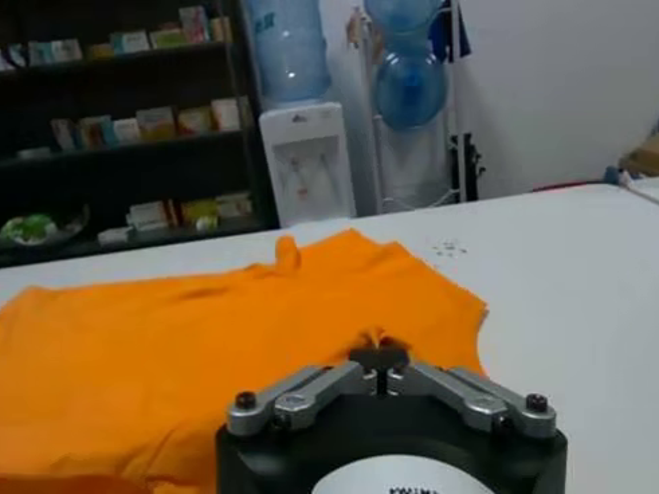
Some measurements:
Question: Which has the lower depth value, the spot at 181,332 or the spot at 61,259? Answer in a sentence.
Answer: Between the spot at 61,259 and the spot at 181,332, the nearer to the camera turns out to be the spot at 181,332.

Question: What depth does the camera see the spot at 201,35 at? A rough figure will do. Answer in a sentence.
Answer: Measured from the camera, the spot at 201,35 is 6 feet away.

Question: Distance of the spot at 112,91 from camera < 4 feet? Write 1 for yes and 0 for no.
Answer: 0

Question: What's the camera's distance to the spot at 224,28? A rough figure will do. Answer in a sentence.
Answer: The depth of the spot at 224,28 is 5 feet.

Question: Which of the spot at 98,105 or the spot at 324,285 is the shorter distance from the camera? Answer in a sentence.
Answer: Of the spot at 324,285 and the spot at 98,105, the one nearer the lens is the spot at 324,285.

